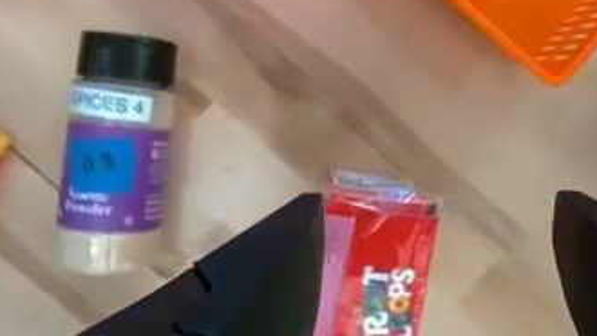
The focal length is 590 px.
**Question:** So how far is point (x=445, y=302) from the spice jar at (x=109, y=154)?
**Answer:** 186 mm.

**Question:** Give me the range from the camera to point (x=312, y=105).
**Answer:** 318 mm.

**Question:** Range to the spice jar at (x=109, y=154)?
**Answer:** 281 mm.

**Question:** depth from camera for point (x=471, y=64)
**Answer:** 309 mm.

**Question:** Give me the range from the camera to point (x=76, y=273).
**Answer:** 333 mm.

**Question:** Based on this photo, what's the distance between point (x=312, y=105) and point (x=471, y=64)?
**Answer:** 90 mm.

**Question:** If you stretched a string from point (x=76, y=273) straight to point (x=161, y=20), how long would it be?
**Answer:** 140 mm.

